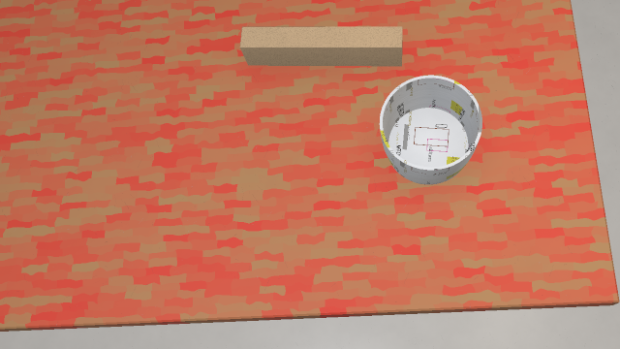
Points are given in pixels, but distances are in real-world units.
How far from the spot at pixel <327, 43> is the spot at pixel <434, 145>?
173mm.

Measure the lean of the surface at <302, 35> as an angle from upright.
90°.

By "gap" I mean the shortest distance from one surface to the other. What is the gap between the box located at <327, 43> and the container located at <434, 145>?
52mm.

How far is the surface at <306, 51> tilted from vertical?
1°.

